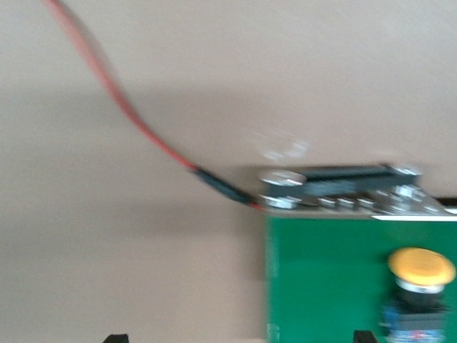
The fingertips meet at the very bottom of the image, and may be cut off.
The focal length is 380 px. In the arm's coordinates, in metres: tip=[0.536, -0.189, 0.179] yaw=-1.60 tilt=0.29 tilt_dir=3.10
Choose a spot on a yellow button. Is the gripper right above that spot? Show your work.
Yellow button: pixel (422, 267)
Spot straight below the gripper: (256, 189)
Error right in the image ≈ 0.122 m
Error up in the image ≈ -0.033 m
Image right, in the arm's axes = (cos(yaw), sin(yaw)) = (cos(-1.60), sin(-1.60)) = (-0.029, -1.000)
Image up, in the arm's axes = (-sin(yaw), cos(yaw)) = (1.000, -0.029)
Move = error right * image right + error up * image up = 0.122 * (-0.029, -1.000) + (-0.033) * (1.000, -0.029) = (-0.037, -0.121) m
Target = tip + move = (0.536, -0.189) + (-0.037, -0.121) = (0.499, -0.310) m
Distance to move = sqrt((-0.037)^2 + (-0.121)^2) = 0.127 m
Lined up (within 0.02 m)? 0.127 >= 0.02, so no
